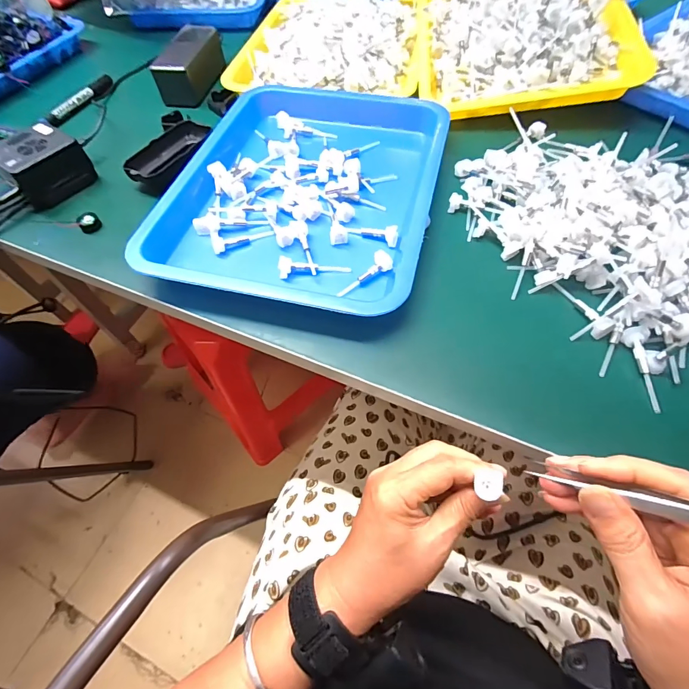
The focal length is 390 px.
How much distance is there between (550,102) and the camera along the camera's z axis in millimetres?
464

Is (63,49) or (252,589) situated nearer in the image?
(252,589)

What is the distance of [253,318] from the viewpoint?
341mm

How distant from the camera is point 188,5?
679 mm

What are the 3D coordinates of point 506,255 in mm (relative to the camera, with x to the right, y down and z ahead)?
(153, -84, 366)

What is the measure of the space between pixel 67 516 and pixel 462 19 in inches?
57.10

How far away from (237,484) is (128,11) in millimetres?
989

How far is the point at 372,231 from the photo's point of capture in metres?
0.38

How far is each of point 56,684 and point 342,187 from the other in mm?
494

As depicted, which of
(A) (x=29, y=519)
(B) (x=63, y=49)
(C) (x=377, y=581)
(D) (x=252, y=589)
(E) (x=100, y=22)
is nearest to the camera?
(C) (x=377, y=581)

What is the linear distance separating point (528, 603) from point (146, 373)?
3.751ft

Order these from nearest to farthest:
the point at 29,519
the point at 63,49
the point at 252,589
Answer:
the point at 252,589 < the point at 63,49 < the point at 29,519

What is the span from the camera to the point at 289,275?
364 millimetres

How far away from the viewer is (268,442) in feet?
3.18

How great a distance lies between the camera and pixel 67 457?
109.5 centimetres

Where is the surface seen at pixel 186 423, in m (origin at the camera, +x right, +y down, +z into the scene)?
(-0.456, 0.229, 1.118)

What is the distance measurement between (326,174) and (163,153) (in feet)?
0.68

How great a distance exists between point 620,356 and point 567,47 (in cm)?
40.5

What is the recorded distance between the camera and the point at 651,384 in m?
0.29

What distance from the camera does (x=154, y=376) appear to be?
1.19 m

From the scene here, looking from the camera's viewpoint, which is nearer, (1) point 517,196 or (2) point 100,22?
(1) point 517,196

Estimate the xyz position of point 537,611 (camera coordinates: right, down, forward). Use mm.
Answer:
(193, 267, 387)

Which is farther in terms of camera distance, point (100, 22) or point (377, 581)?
point (100, 22)
